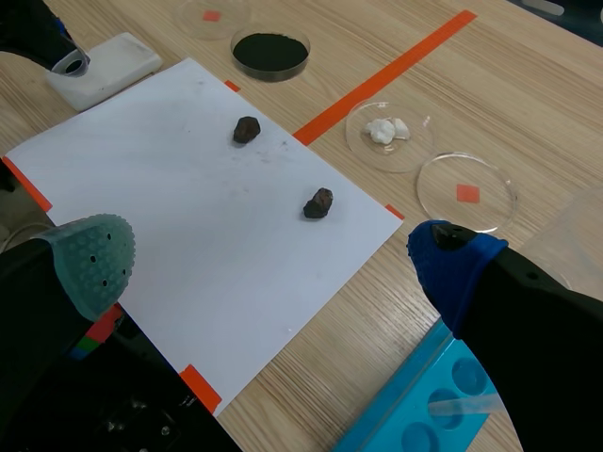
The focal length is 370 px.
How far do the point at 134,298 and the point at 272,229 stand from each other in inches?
4.62

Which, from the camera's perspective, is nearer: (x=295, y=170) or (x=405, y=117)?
(x=295, y=170)

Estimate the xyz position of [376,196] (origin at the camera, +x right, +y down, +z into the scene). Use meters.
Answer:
(0.061, -0.025, 0.328)

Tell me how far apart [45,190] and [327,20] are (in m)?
0.358

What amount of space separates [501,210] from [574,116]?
0.548ft

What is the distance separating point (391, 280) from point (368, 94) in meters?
0.205

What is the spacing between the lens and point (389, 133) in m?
0.347

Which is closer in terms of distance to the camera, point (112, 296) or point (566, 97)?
point (112, 296)

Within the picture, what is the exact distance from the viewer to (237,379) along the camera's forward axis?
250 mm

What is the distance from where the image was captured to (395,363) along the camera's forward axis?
0.858 feet

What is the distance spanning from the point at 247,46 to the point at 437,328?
349 mm

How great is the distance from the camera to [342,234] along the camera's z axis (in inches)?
12.14

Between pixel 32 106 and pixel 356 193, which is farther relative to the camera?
pixel 32 106

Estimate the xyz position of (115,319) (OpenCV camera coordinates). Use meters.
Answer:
(-0.140, 0.070, 0.266)

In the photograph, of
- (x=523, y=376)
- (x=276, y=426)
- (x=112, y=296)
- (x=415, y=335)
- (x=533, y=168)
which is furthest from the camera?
(x=533, y=168)

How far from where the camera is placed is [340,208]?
320 mm

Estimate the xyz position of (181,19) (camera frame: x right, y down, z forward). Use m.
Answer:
(-0.149, -0.243, 0.432)

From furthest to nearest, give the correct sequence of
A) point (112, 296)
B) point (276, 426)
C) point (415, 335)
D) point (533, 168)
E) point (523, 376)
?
1. point (533, 168)
2. point (415, 335)
3. point (276, 426)
4. point (112, 296)
5. point (523, 376)

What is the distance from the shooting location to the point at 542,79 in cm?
41.7

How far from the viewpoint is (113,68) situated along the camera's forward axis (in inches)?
14.53

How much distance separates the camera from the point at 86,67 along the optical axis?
311 mm

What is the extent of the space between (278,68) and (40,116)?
0.240 metres

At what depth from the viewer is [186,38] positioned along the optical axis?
1.364 feet
